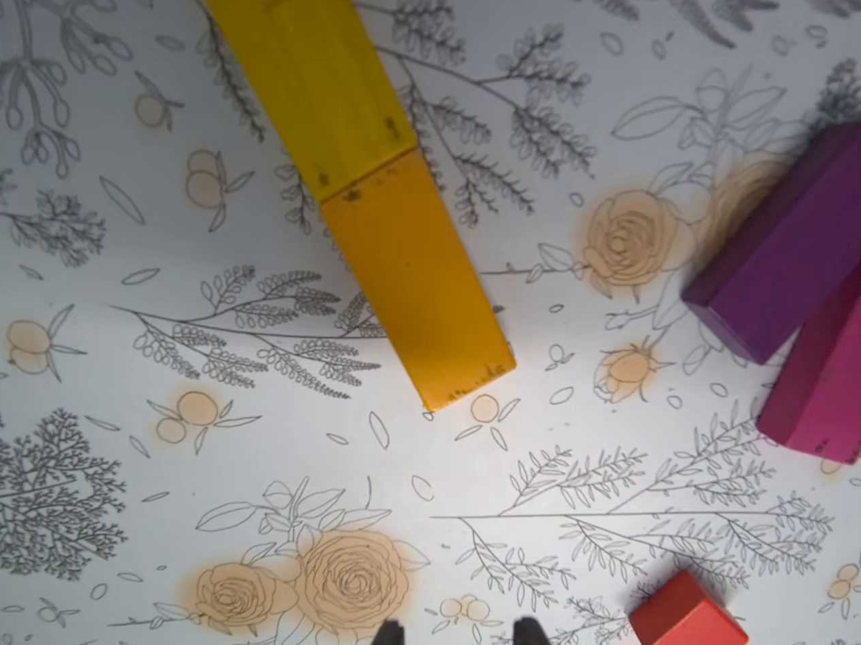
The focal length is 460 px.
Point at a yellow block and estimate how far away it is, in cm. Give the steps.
Position in the image: (316, 83)
Endpoints: (255, 92), (364, 33)
Size in pixels = √((364 - 255)² + (92 - 33)²) = 124 px
Real size ≈ 2.8 cm
Distance from the camera = focal length · real size / size in pixels = 460 · 2.8 / 124 = 10.4 cm
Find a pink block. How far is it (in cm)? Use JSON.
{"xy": [850, 357], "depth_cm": 13.9}
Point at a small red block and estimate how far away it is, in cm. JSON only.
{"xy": [688, 629], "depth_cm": 16.7}
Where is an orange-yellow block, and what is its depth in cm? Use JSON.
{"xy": [414, 279], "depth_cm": 12.1}
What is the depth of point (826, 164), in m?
0.124
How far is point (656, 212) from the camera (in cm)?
13.5
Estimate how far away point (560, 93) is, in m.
0.124
